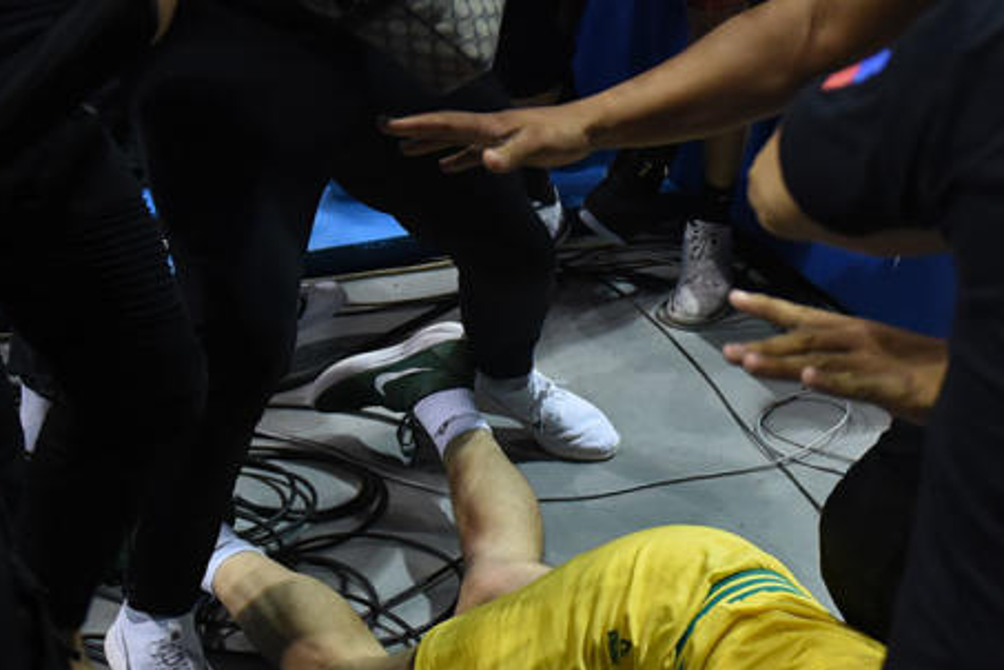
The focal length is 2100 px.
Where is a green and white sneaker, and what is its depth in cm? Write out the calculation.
Pixel: (397, 373)
Edges: (306, 400), (468, 351)
Size in pixels = √((468 - 306)² + (400 - 351)²) = 169 px
True size ≈ 28.0 cm
Depth = focal length · true size / size in pixels = 2100 · 28.0 / 169 = 347.9 cm
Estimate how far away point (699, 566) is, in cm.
247.4
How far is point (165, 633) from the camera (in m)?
2.72
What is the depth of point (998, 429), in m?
1.49
